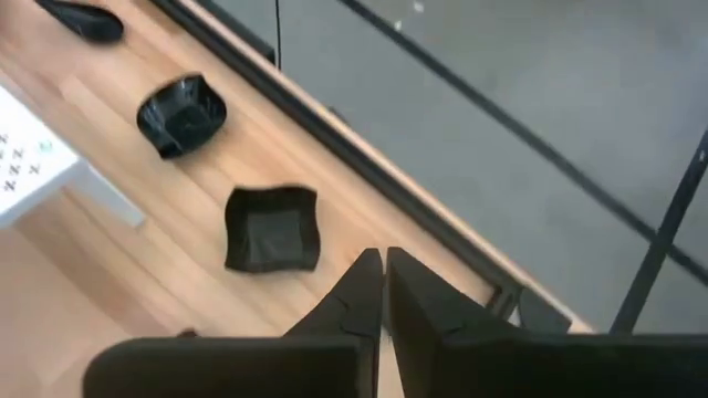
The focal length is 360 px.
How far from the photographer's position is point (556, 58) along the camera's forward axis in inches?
70.29

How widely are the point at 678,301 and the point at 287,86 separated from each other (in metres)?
1.84

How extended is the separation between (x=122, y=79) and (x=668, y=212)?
2.06 m

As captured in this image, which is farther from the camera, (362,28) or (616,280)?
(362,28)

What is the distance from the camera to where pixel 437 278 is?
83 mm

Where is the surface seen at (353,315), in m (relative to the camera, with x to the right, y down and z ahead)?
(0.000, 0.020, 0.064)

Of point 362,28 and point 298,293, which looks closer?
point 298,293

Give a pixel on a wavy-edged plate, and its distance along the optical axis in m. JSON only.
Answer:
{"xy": [180, 113], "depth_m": 0.391}

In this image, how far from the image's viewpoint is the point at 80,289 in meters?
0.33

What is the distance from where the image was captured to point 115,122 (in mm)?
398

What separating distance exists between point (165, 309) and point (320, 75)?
4.417 ft

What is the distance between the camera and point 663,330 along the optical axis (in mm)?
1405

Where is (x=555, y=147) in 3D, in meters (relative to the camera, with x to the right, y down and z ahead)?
(0.915, -0.240, 1.601)

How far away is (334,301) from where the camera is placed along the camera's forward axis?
2.75 inches

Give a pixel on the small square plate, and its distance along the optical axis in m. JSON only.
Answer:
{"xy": [271, 228], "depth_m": 0.381}

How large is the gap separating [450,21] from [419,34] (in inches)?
7.82

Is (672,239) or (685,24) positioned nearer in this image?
(672,239)

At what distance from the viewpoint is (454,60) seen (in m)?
1.67

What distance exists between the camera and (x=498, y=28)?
1.79m
